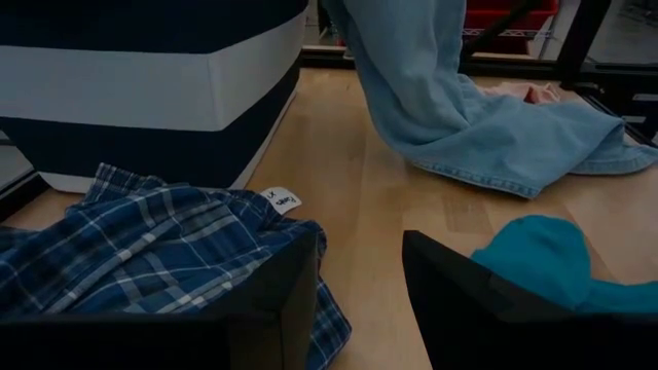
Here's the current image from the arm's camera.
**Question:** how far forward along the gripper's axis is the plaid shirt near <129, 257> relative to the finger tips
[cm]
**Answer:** It's 4.7 cm.

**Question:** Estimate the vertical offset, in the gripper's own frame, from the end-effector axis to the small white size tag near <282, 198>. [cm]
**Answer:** Shift 7.1 cm down.

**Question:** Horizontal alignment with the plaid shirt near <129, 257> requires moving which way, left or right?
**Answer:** From what I can see, left.

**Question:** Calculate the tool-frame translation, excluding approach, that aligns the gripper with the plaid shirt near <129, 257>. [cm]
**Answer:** Move 11.2 cm left and 3.4 cm down.

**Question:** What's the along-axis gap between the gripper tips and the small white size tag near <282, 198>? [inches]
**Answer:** Estimated 8.7 in.

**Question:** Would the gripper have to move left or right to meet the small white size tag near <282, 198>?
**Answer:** Confirmed: left.

